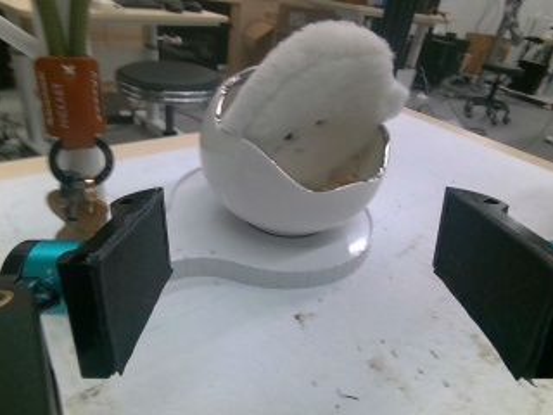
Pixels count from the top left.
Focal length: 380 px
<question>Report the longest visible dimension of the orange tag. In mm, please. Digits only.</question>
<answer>41</answer>
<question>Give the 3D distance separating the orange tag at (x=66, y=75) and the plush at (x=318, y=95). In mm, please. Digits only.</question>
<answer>131</answer>
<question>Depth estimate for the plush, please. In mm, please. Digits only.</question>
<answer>221</answer>
